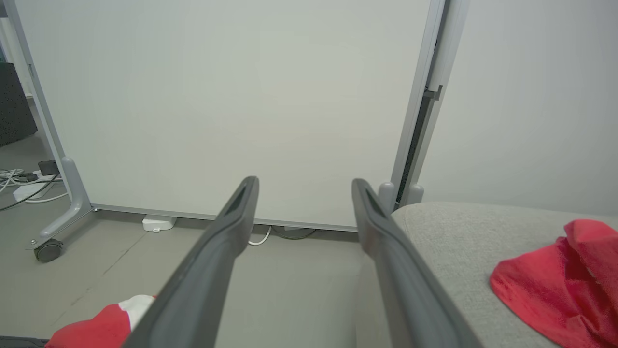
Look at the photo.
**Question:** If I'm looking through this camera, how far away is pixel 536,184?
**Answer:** 61.4 centimetres

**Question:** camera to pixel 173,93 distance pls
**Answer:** 57.9 centimetres

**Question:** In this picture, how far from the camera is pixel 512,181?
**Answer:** 61.7 centimetres

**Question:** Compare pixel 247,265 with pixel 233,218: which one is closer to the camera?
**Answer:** pixel 233,218

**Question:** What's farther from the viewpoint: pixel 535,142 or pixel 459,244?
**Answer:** pixel 535,142

